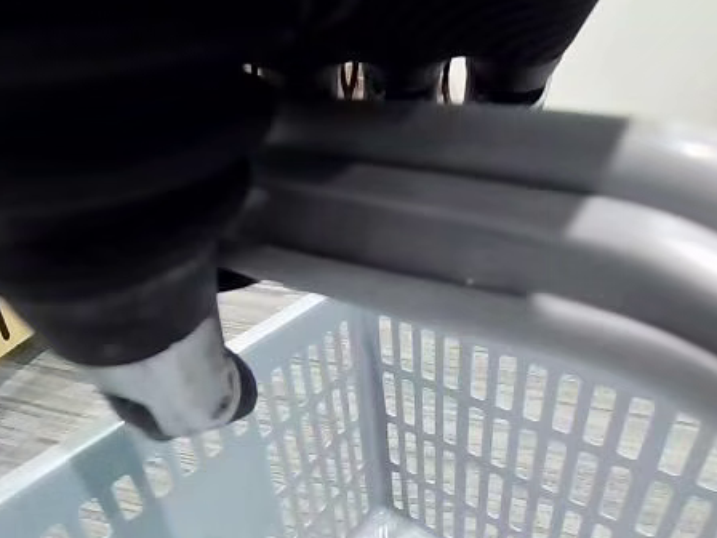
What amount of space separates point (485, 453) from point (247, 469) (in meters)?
0.133

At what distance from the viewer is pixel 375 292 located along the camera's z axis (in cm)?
7.3

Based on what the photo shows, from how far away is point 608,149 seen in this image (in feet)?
0.216

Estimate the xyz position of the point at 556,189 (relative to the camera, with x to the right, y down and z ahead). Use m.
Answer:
(0.026, -0.011, 0.069)

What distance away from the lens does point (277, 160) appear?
0.075 meters

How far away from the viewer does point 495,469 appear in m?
0.274

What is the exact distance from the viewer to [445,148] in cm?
7.0

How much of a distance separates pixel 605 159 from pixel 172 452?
185 mm

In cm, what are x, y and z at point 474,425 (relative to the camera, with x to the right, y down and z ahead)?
(6.4, 8.8, 27.6)

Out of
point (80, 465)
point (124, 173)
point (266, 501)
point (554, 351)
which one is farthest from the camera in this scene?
point (266, 501)

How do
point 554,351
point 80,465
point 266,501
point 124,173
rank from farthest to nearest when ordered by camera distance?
point 266,501
point 80,465
point 554,351
point 124,173

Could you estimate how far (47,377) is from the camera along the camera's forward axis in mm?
1117

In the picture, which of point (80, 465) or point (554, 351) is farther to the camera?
point (80, 465)

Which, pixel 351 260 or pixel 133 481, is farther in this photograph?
pixel 133 481

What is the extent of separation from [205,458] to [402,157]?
7.13 inches

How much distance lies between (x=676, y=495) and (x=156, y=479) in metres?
0.222

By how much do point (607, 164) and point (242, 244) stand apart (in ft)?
0.172

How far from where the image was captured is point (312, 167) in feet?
0.242

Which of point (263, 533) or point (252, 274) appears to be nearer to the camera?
point (252, 274)

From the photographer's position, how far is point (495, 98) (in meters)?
0.103

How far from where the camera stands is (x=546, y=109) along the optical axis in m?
0.071

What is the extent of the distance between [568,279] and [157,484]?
0.600 feet

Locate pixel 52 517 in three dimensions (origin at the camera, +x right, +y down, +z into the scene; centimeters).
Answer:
(-10.4, 8.5, 15.3)
